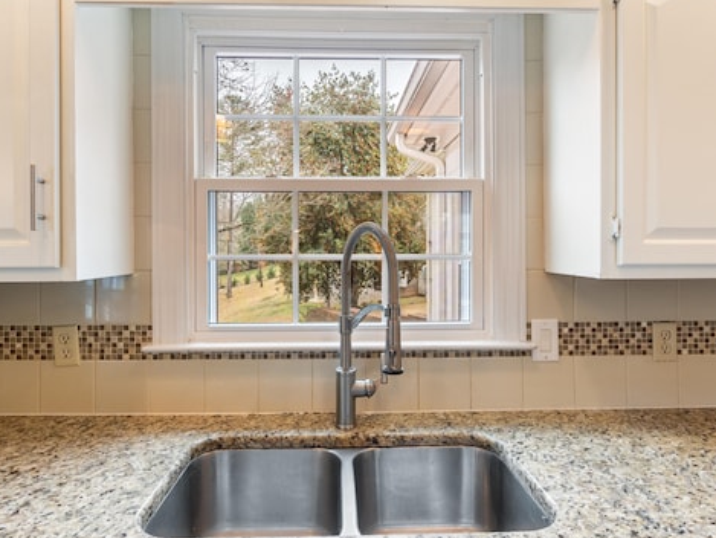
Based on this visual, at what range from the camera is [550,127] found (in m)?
1.47

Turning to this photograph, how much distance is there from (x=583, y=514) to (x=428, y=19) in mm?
1339

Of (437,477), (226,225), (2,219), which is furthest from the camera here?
(226,225)

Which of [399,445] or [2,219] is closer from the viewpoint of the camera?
[2,219]

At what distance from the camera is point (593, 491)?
1.00 meters

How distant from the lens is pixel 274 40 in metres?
1.55

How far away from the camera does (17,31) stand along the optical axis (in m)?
1.09

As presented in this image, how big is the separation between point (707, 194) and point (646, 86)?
0.29m

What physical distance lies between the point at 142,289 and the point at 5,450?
1.63 ft

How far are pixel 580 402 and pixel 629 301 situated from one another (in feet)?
1.08

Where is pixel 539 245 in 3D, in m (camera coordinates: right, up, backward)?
(0.54, 0.07, -1.53)

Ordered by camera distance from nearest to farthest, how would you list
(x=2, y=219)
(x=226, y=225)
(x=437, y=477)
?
(x=2, y=219) < (x=437, y=477) < (x=226, y=225)

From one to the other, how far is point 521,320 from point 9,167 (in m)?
1.36

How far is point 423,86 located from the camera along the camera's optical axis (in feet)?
5.34

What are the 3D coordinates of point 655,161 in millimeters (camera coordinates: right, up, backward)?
(685, 249, -1187)

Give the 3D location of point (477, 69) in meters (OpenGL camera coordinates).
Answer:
(0.37, 0.62, -1.58)

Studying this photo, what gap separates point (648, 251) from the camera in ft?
3.91

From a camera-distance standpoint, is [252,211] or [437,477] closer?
[437,477]

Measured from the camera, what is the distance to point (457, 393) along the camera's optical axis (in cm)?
150

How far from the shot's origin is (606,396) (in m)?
1.52

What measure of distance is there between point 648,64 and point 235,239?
3.85 feet

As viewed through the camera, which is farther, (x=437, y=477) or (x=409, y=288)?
(x=409, y=288)

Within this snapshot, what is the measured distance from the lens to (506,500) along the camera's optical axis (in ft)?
3.99
